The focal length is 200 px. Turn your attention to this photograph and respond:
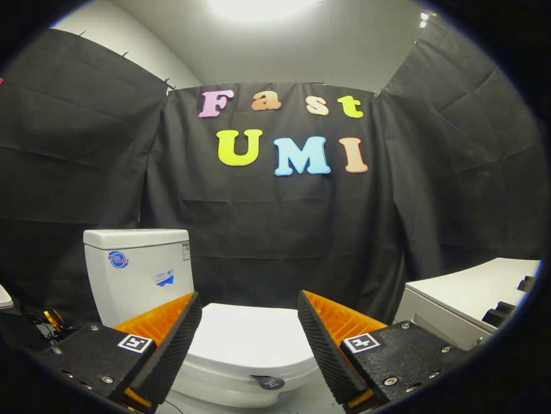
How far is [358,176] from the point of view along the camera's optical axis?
133.5cm

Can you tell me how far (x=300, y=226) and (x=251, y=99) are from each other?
129.2cm

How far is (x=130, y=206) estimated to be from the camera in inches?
41.58

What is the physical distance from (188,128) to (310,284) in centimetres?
156.0

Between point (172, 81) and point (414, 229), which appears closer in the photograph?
point (414, 229)

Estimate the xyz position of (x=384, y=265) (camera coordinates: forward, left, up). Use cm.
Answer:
(110.6, -69.3, -41.0)

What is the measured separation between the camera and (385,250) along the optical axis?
1134 millimetres

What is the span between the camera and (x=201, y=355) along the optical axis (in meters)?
0.306

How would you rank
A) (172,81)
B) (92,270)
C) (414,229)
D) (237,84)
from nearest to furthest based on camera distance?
1. (92,270)
2. (414,229)
3. (237,84)
4. (172,81)

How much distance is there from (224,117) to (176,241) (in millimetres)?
1318

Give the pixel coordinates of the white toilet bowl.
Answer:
(219, 391)

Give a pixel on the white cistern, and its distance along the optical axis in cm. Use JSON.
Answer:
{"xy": [136, 269], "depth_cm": 39.3}

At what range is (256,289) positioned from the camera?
3.825 feet

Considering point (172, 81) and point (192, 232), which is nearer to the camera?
point (192, 232)

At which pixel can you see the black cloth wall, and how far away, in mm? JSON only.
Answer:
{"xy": [274, 238], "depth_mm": 1234}

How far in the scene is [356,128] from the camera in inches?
57.28

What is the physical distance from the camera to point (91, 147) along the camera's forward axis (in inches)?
30.35

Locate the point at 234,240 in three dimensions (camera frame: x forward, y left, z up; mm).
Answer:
(1221, 247, -238)

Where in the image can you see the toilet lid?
(249, 338)

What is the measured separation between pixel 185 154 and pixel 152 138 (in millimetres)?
370

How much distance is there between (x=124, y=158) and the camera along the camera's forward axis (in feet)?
3.405
